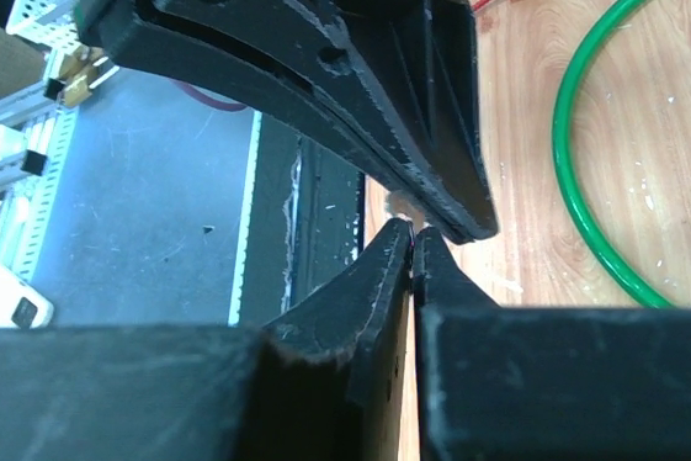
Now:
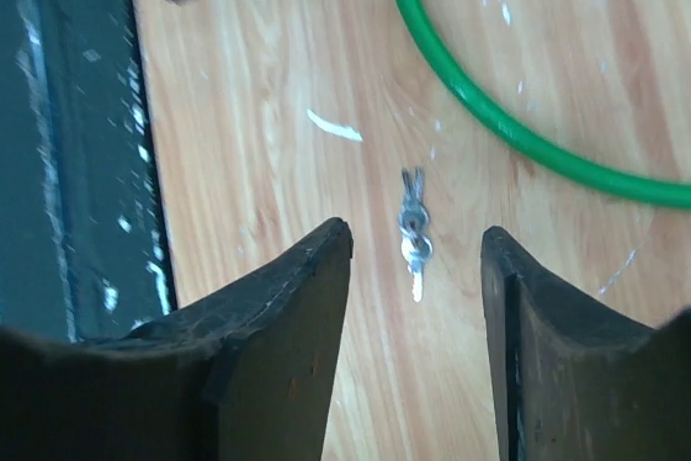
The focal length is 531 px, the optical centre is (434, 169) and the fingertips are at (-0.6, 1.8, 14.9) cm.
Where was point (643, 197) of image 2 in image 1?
out of view
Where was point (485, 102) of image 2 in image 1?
[629, 273]
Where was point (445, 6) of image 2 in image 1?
[598, 191]
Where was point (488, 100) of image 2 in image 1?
[631, 271]
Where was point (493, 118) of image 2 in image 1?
[635, 287]
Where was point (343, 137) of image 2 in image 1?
[507, 288]
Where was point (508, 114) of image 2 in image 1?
[648, 284]
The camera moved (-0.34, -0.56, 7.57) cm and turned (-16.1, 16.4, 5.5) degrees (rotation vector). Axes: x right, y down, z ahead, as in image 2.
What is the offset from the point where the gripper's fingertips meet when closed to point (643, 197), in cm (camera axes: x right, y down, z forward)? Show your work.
In image 1: out of view, so can't triangulate
Estimated depth ~ 23.9 cm
Right of the camera = (x - centre x) * depth / focal length = (643 - 434) * 23.9 / 531 = 9.4 cm
Down from the camera = (y - centre y) * depth / focal length = (197 - 169) * 23.9 / 531 = 1.3 cm
From the fingertips = (right, down, depth) - fingertips = (9.4, 1.3, 23.9) - (-0.6, 1.8, 14.9) = (10.0, -0.5, 9.0) cm
Between the fingers? no
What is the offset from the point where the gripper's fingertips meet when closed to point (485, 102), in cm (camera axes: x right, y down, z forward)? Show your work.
In image 1: (629, 273)
Lens distortion: small
Without the rotation = (629, 273) rotated by (16.1, -16.4, -5.5) degrees = (468, 109)
Disparity in x = 468 - 485 = -17 px
Pixels from centre = 468 - 434 = 34 px
Depth = (focal length * move right - pixels from centre * move ahead) / disparity = (531 * (-0.34) - 34 * 7.57) / (-17) = (-180.54 - 257.38) / (-17) = -437.92 / (-17) = 25.8 cm
Right of the camera = (x - centre x) * depth / focal length = (485 - 434) * 25.8 / 531 = 2.5 cm
Down from the camera = (y - centre y) * depth / focal length = (102 - 169) * 25.8 / 531 = -3.3 cm
From the fingertips = (right, down, depth) - fingertips = (2.5, -3.3, 25.8) - (-0.6, 1.8, 14.9) = (3.1, -5.1, 10.9) cm
Between the fingers? no
